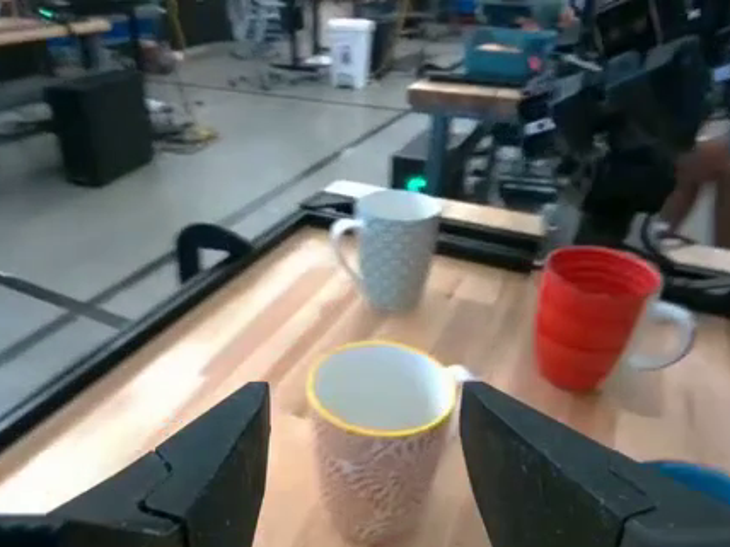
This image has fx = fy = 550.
If this image were shown on a transparent display and viewed from its front, is the white handle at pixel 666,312 to the right or left of the patterned mug at pixel 381,385?
right

If a tool must reach the white handle from the side not facing the patterned mug at pixel 381,385, is that right or left, from the camera's view?
right

